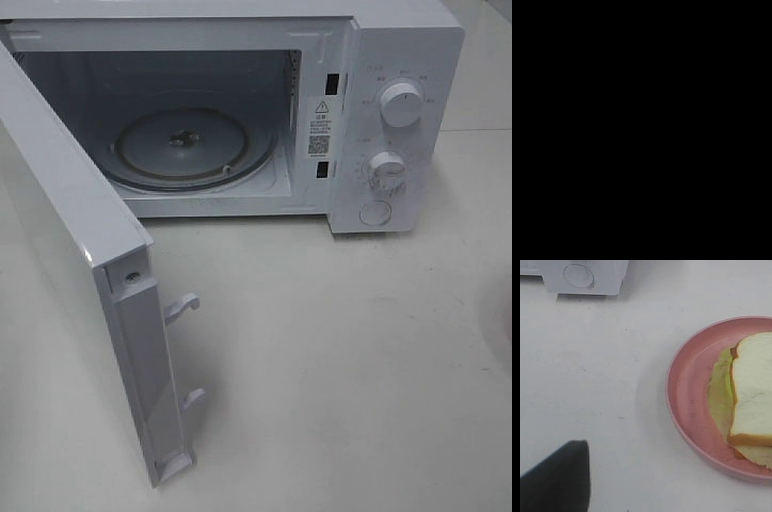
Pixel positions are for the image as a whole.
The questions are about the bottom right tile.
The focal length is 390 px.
**find the forward offset of the round pink plate at (690, 390) from the fingertips along the tool axis
Measure in cm.**
Still 29.0 cm.

**lateral delta fingertips to the round pink plate at (690, 390)
Measure in cm.**
It's 1.0 cm left.

